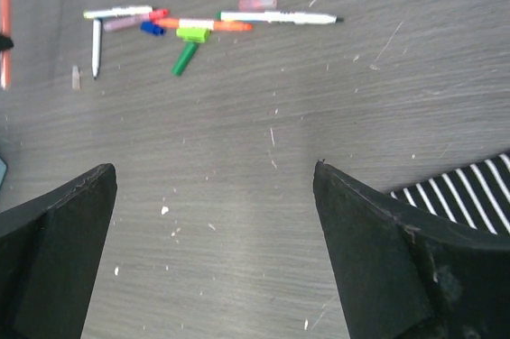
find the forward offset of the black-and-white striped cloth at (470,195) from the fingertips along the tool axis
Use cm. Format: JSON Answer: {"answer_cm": 4}
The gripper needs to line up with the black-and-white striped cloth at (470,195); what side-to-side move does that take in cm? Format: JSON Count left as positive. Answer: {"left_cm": -18}
